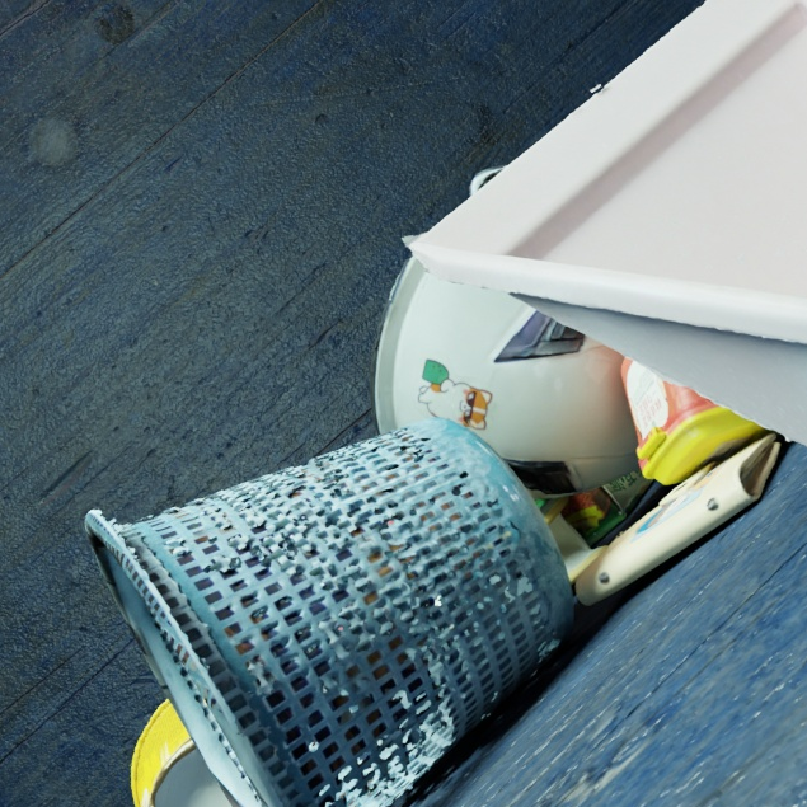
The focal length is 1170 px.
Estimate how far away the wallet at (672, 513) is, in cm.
61.8
